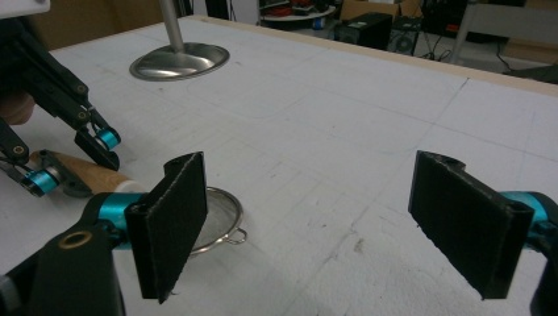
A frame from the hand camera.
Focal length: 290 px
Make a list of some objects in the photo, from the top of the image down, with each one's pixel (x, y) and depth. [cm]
- cardboard box: [67, 23]; 149.6 cm
- round metal stand: [177, 61]; 41.6 cm
- metal mesh strainer: [225, 213]; 19.4 cm

